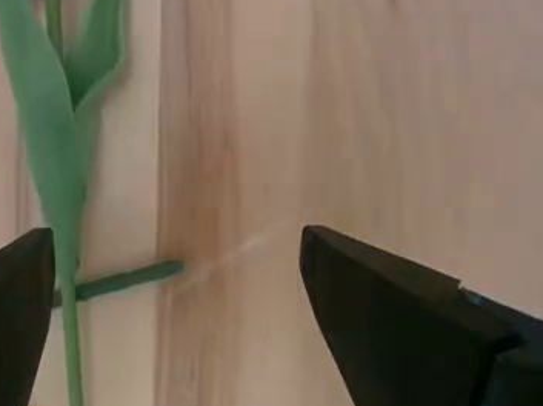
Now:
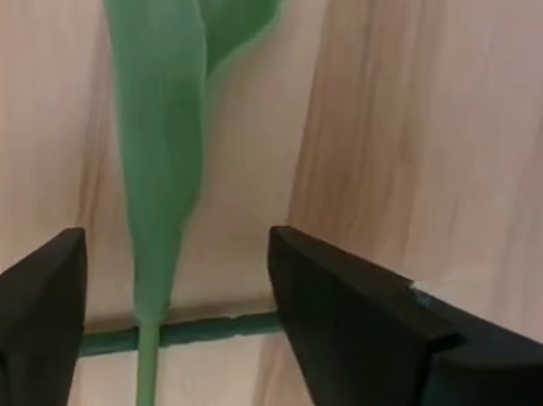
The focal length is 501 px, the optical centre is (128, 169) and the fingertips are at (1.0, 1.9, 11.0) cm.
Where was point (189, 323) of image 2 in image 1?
[98, 281]
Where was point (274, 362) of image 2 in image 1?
[166, 300]
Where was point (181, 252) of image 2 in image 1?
[84, 232]
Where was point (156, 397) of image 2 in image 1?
[79, 343]
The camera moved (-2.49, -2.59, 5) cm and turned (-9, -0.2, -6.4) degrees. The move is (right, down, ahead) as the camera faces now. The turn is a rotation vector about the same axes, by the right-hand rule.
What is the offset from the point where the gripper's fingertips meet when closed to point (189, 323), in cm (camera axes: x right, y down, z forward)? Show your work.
In image 1: (98, 281)
Lens distortion: small
Corrected for the turn = (98, 281) rotated by (9, 0.2, 6.4) degrees = (93, 197)
Disparity in y = 197 - 323 = -126 px
Pixels from centre = 197 - 169 = 28 px
Depth = (focal length * move down - pixels from centre * move ahead) / disparity = (501 * (-2.59) - 28 * 5) / (-126) = (-1297.59 - 140) / (-126) = -1437.59 / (-126) = 11.4 cm
Right of the camera = (x - centre x) * depth / focal length = (189 - 128) * 11.4 / 501 = 1.4 cm
Down from the camera = (y - centre y) * depth / focal length = (323 - 169) * 11.4 / 501 = 3.5 cm
From the fingertips = (right, down, depth) - fingertips = (1.4, 3.5, 11.4) - (1.0, 1.9, 11.0) = (0.4, 1.6, 0.4) cm
Between the fingers? maybe
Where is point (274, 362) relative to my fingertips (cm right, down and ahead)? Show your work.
In image 1: (166, 300)
Lens distortion: small
Corrected for the turn = (166, 300) rotated by (9, 0.2, 6.4) degrees = (157, 222)
Disparity in y = 222 - 362 = -140 px
Pixels from centre = 222 - 169 = 53 px
Depth = (focal length * move down - pixels from centre * move ahead) / disparity = (501 * (-2.59) - 53 * 5) / (-140) = (-1297.59 - 265) / (-140) = -1562.59 / (-140) = 11.2 cm
Right of the camera = (x - centre x) * depth / focal length = (274 - 128) * 11.2 / 501 = 3.3 cm
Down from the camera = (y - centre y) * depth / focal length = (362 - 169) * 11.2 / 501 = 4.3 cm
From the fingertips = (right, down, depth) - fingertips = (3.3, 4.3, 11.2) - (1.0, 1.9, 11.0) = (2.3, 2.4, 0.2) cm
Between the fingers? no
